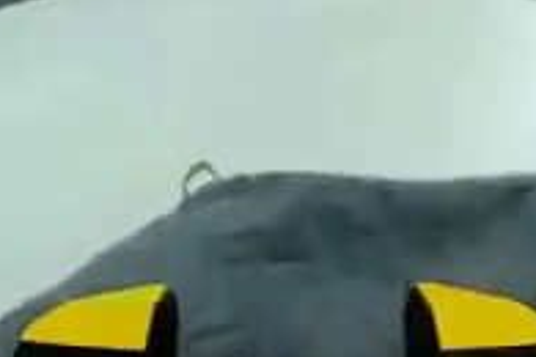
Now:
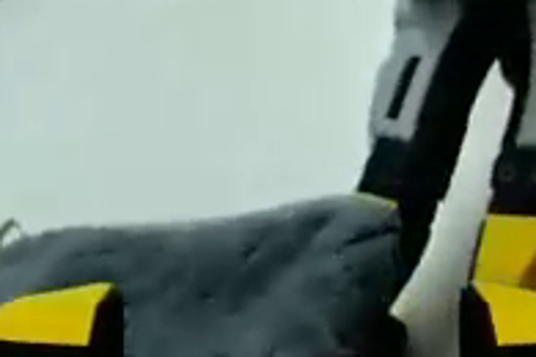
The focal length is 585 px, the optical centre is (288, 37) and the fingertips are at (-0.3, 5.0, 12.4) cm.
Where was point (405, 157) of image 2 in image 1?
out of view
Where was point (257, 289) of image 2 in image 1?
[489, 228]
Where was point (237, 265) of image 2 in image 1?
[470, 208]
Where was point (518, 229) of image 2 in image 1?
out of view
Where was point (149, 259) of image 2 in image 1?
[391, 206]
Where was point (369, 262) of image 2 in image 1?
out of view
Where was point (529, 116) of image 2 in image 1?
out of view
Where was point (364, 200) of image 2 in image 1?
out of view
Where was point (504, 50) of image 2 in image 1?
out of view
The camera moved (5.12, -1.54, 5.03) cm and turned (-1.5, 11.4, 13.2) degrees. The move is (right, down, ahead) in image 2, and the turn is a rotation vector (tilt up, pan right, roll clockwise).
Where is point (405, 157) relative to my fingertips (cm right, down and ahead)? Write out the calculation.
In image 1: out of view, so can't triangulate
Estimated depth ≈ 20.8 cm
Right of the camera ≈ 4.3 cm
Down from the camera ≈ 4.4 cm
Offset = (right, down, depth) - fingertips = (4.3, 4.4, 20.8) - (-0.3, 5.0, 12.4) = (4.6, -0.6, 8.4) cm
Between the fingers? no
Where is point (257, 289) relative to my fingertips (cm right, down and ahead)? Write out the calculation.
In image 1: (489, 228)
Lens distortion: too large to triangulate
Estimated depth ≈ 15.5 cm
Right of the camera ≈ -0.9 cm
Down from the camera ≈ 7.2 cm
Offset = (right, down, depth) - fingertips = (-0.9, 7.2, 15.5) - (-0.3, 5.0, 12.4) = (-0.6, 2.2, 3.1) cm
Between the fingers? no
